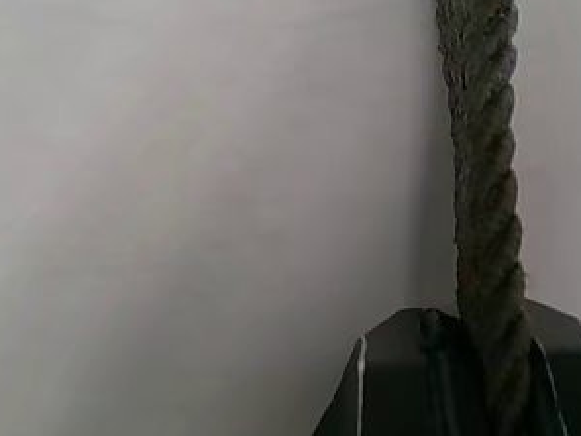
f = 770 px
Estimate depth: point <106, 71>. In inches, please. Roughly 4.6 in.
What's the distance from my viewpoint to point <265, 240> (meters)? It's roughly 0.103 m from the lens.
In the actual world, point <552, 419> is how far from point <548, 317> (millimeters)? Straight line: 18 mm.
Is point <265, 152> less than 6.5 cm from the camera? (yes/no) No
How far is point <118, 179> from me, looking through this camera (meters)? About 0.109 m.
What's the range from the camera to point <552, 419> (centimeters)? The depth is 6.1 cm.
